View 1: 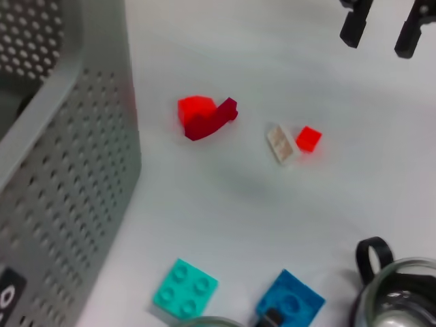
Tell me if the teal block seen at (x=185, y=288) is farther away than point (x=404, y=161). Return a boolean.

False

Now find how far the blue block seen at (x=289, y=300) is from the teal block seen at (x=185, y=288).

0.066 m.

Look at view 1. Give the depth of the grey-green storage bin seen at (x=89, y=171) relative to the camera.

0.213 m.

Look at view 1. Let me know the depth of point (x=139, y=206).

0.307 m.

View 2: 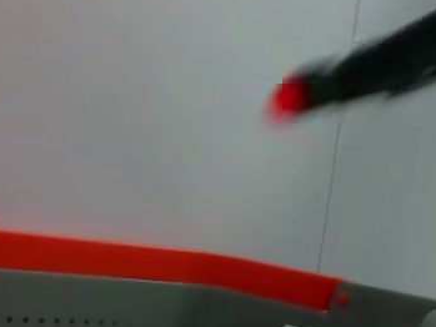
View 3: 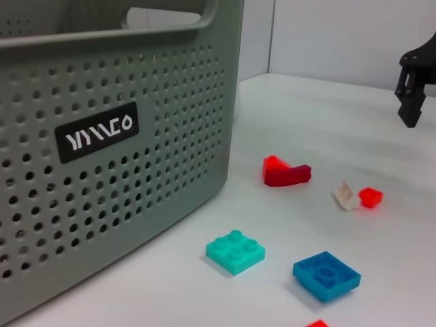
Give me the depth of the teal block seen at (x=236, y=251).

0.296 m.

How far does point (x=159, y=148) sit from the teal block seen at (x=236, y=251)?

0.092 m.

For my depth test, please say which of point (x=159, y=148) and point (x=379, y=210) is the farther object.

Point (x=379, y=210).

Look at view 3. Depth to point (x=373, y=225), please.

0.357 m.

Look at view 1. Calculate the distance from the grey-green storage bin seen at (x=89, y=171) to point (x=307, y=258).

0.161 m.

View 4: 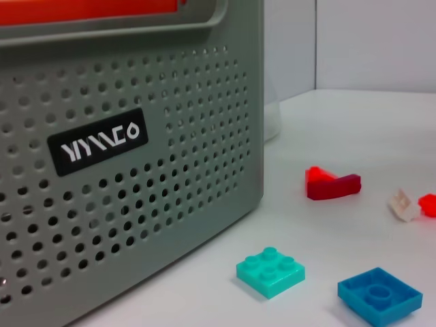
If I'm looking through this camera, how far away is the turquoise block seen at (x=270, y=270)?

0.260 m.

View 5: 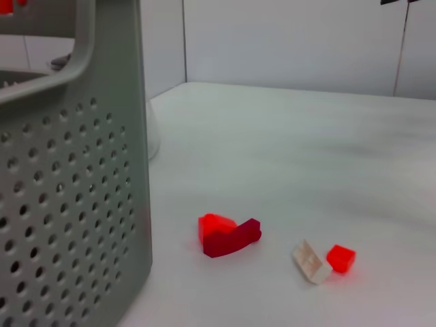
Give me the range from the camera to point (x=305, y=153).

0.495 m.

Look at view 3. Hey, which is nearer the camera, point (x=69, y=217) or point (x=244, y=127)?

Point (x=69, y=217).

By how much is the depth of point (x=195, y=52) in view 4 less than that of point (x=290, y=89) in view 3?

0.543 m.

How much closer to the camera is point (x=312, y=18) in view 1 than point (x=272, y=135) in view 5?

0.112 m.

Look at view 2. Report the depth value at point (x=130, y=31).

0.536 m.

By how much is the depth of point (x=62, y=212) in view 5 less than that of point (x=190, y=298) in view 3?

0.082 m.

